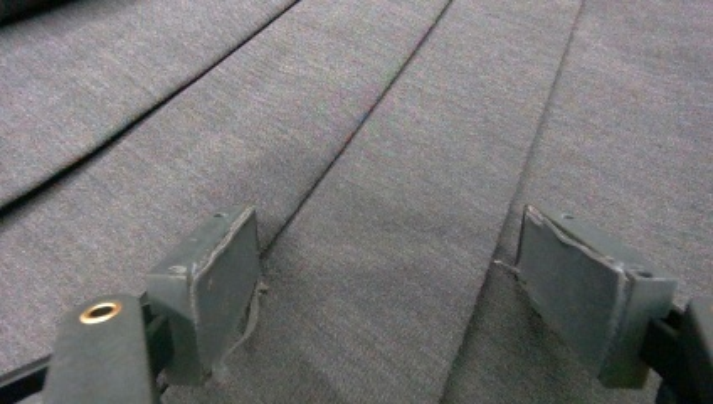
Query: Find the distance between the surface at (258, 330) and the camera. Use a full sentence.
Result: Along the camera's viewing axis, the surface at (258, 330) is 9.2 cm out.
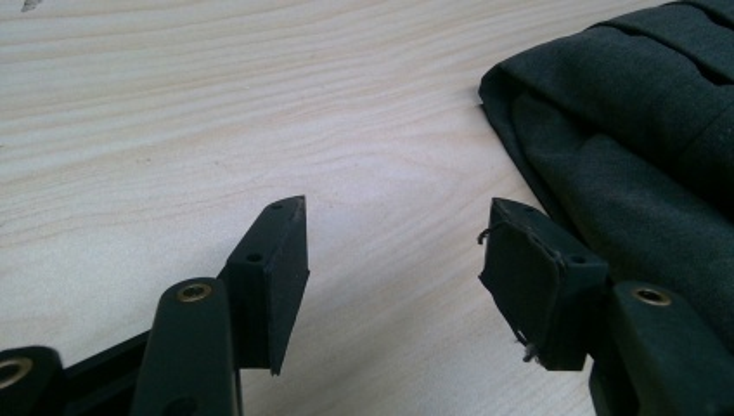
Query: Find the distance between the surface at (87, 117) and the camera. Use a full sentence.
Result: Along the camera's viewing axis, the surface at (87, 117) is 13.6 cm out.
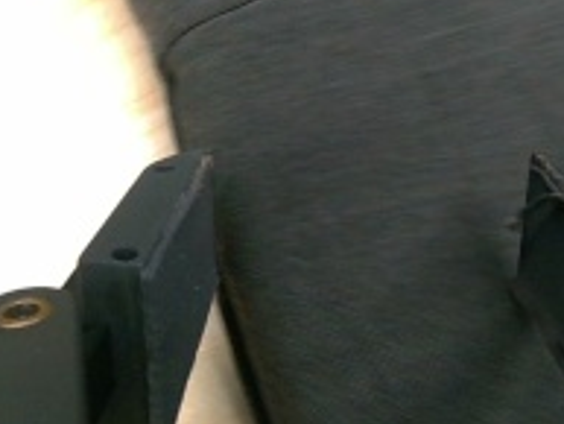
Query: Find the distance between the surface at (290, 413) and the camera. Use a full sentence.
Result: Along the camera's viewing axis, the surface at (290, 413) is 10.6 cm out.
